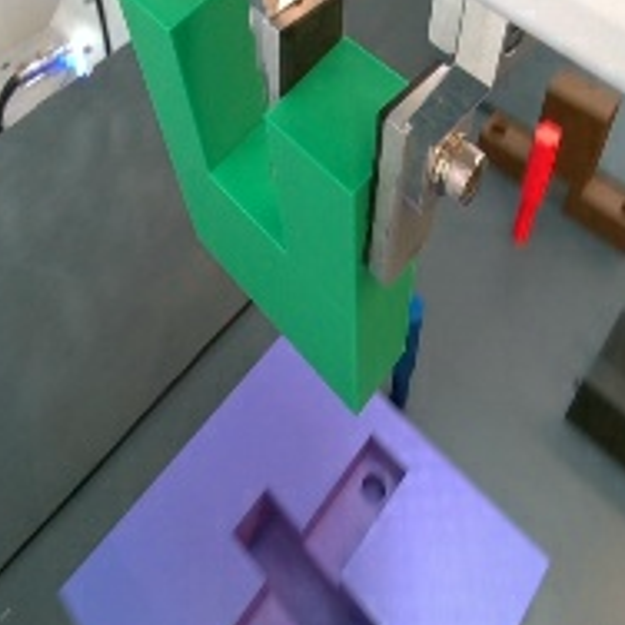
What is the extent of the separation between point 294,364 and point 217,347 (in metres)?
0.107

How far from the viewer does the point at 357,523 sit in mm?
378

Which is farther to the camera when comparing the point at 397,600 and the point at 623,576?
the point at 623,576

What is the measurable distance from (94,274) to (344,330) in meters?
0.327

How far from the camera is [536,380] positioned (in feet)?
1.519

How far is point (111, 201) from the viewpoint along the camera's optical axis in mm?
443

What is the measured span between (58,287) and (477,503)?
0.346 metres

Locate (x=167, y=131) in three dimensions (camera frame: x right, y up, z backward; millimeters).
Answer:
(-57, 53, -203)

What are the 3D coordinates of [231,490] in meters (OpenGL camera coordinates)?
(-0.058, -0.095, -0.371)

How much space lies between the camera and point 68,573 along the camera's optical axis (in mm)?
402

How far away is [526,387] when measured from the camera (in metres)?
0.461

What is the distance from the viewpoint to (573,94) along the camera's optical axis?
488 millimetres

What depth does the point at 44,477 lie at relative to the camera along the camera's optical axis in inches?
16.39

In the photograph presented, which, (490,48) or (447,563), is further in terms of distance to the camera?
(447,563)

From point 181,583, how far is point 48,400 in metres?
0.168

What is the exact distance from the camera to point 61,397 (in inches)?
16.66

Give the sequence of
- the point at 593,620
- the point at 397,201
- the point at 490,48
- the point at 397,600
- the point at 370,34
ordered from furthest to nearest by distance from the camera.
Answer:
1. the point at 370,34
2. the point at 593,620
3. the point at 397,600
4. the point at 397,201
5. the point at 490,48

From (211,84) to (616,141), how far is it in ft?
1.774

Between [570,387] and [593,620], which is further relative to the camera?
[570,387]

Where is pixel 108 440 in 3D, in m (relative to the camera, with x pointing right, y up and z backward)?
(-0.173, -0.081, -0.441)

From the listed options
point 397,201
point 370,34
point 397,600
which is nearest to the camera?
point 397,201

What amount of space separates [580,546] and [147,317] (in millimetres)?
378

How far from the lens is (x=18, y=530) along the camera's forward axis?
1.333 ft
